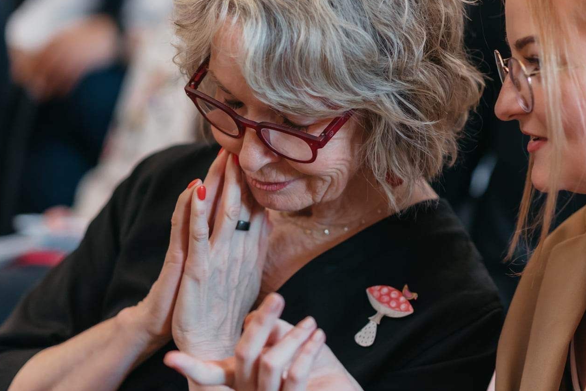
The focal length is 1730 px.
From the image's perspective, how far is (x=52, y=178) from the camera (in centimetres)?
696

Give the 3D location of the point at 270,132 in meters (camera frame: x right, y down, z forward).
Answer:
(-0.03, -0.09, 2.59)

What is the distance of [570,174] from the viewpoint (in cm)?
219

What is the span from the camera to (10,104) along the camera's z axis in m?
5.95

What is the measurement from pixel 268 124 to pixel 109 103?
466 cm

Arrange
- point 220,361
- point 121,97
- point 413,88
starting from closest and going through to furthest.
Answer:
point 220,361
point 413,88
point 121,97

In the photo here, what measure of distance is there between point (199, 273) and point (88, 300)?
513 mm

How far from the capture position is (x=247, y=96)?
257cm

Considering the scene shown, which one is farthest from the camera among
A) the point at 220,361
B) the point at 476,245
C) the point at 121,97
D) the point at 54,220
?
the point at 121,97

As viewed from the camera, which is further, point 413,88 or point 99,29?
point 99,29

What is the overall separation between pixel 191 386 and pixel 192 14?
1.92ft

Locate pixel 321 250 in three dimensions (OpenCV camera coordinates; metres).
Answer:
(0.05, 0.09, 2.98)

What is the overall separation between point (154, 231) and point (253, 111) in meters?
0.57

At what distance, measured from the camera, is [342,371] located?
2323 mm

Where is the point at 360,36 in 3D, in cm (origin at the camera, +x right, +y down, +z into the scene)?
(10, -23, 252)

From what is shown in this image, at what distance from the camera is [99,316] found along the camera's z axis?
318cm

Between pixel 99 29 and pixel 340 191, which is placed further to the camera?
pixel 99 29

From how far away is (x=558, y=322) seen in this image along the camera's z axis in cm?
241

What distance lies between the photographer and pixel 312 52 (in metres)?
2.47

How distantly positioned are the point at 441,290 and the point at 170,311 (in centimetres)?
44

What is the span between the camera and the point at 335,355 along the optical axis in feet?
8.75

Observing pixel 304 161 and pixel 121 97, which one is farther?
pixel 121 97

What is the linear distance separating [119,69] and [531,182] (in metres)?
5.13
